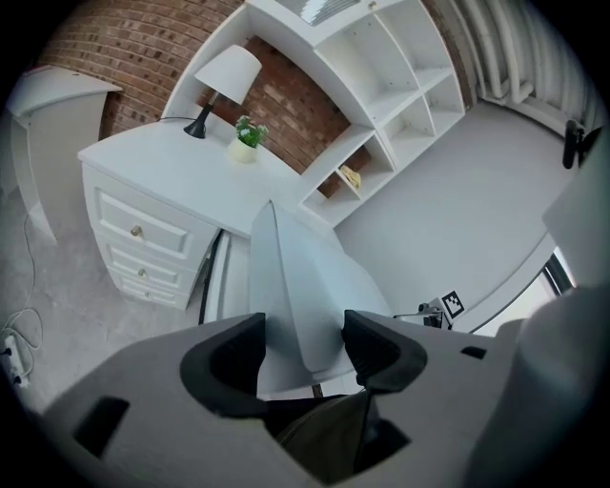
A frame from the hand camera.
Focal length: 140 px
Between the panel at column 295, row 277 and the point at column 426, row 244, what's the distance in inches?
About 37.2 inches, straight-line.

Looking at this photo, is the panel at column 295, row 277 or the point at column 426, row 244 farther from where the picture was taken?
The point at column 426, row 244 is the more distant one.

farther from camera: the point at column 308, row 349 than the point at column 200, row 232? Yes or no?
no

Which is at less depth: the point at column 249, row 152 or the point at column 312, row 216?
The point at column 249, row 152 is in front.

